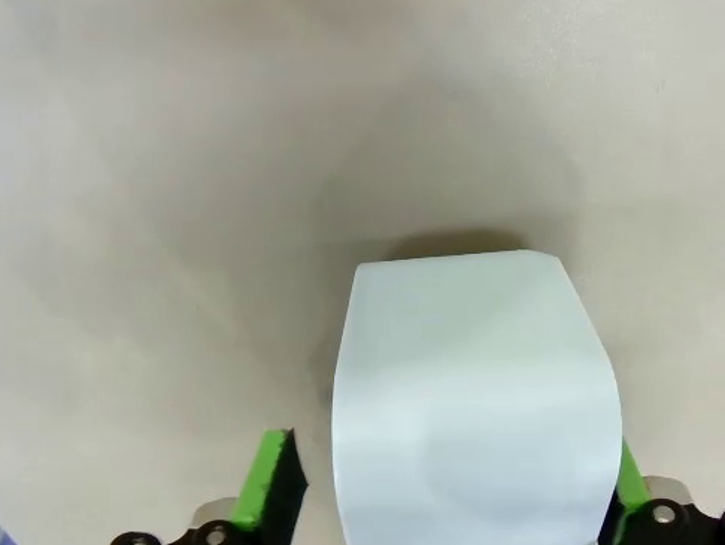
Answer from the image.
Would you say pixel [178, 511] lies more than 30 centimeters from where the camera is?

No.

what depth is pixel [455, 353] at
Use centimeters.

~8.8 centimeters.

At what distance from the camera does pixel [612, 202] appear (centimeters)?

~13.0 centimeters.

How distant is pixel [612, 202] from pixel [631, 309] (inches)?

~1.4 inches.

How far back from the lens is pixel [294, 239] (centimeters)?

~13.9 centimeters.

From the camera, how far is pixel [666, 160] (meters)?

~0.123 meters.

